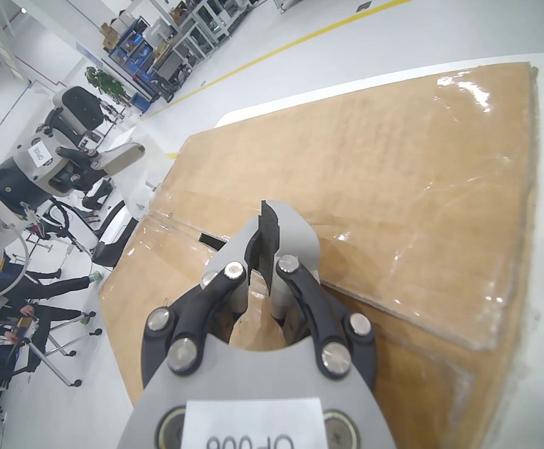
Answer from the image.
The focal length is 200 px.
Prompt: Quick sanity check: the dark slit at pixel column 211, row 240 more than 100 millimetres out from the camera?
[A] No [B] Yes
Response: B

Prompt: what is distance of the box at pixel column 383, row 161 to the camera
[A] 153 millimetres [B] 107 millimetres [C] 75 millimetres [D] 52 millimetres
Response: B

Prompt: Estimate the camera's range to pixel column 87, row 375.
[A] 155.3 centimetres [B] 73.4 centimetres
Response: A

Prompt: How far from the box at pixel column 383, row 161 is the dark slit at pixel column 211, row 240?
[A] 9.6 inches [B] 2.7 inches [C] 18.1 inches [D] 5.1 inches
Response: D

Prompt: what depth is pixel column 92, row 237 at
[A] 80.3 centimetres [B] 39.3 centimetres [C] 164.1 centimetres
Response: C

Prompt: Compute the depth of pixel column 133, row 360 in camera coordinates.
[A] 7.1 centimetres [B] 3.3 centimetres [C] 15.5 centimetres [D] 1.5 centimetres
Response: C

